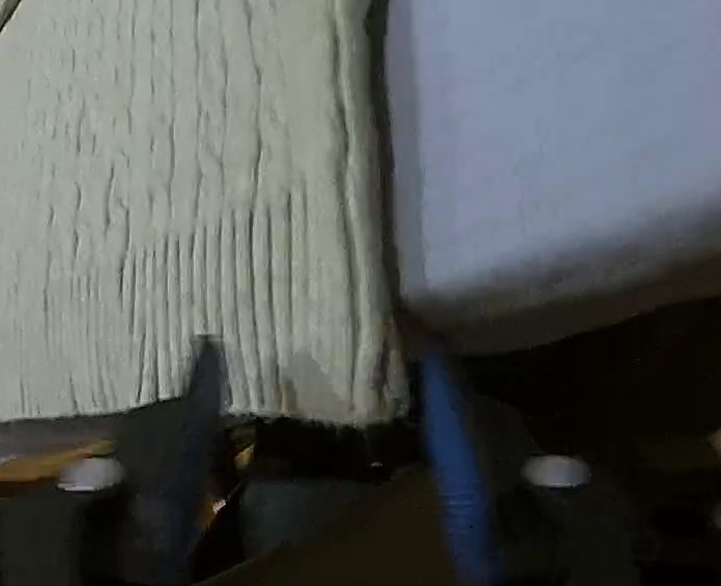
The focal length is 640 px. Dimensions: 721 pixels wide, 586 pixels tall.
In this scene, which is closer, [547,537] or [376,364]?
[547,537]

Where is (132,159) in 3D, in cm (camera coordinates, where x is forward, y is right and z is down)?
(18.6, -7.1, -4.1)

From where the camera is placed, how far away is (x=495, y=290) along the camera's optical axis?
11.4cm

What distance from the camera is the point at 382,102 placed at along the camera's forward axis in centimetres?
13.2

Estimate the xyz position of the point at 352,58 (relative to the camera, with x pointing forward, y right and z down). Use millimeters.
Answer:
(129, -1, -50)

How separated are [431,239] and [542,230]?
0.02 meters

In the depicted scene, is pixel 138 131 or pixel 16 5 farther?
pixel 16 5

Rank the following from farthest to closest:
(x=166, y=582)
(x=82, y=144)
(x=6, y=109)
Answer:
1. (x=6, y=109)
2. (x=82, y=144)
3. (x=166, y=582)

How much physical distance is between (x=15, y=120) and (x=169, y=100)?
6.42 inches

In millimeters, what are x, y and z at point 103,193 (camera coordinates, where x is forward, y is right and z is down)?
(196, -85, -32)

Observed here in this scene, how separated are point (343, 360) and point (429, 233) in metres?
0.03

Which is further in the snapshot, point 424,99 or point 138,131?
point 138,131

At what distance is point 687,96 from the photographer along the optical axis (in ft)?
0.29

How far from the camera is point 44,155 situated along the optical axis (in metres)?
0.24

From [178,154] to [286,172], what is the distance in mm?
47

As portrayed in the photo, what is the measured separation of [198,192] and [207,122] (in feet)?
0.06

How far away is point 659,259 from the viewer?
0.324 ft

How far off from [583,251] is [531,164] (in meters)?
0.02

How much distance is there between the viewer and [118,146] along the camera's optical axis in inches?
7.59

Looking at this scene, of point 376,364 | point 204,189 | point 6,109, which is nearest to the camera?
point 376,364

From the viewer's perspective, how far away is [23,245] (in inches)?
9.67

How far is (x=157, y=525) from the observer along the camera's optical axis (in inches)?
2.95

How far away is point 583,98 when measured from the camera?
10.2 centimetres
